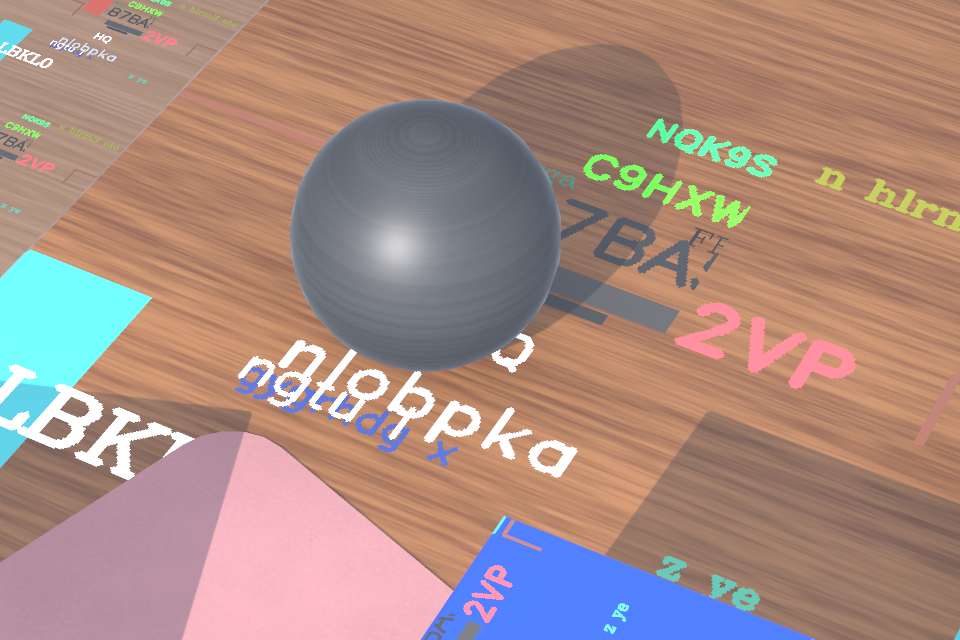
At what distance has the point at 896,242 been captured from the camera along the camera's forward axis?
0.59 meters

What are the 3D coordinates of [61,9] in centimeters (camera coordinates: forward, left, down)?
(201.9, 32.5, -24.1)

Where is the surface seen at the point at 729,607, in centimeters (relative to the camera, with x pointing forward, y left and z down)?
(44.0, -4.2, 4.9)

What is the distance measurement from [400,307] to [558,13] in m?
0.15

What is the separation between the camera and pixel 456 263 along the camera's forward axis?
1.695 ft

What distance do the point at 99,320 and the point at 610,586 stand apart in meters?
0.17

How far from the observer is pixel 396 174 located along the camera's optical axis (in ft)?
1.70

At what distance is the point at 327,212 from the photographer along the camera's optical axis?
20.59 inches

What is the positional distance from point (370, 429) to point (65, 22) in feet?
4.97

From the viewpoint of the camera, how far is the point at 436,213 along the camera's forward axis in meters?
0.52

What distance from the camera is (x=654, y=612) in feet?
1.44

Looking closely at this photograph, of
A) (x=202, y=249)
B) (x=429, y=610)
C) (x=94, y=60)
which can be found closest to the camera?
(x=429, y=610)

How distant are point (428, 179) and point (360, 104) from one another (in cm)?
10.5

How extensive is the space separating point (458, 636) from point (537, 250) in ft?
0.38

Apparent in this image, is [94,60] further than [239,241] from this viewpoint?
Yes

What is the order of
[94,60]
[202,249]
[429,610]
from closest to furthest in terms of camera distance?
[429,610]
[202,249]
[94,60]

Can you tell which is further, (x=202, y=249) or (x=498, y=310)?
(x=202, y=249)

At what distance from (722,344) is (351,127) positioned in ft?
0.31

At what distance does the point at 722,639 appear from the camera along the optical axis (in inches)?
17.11

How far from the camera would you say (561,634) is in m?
0.43

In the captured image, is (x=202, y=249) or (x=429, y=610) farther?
(x=202, y=249)

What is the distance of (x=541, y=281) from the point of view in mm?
532

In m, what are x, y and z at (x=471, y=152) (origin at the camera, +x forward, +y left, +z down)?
(0.522, 0.002, -0.034)
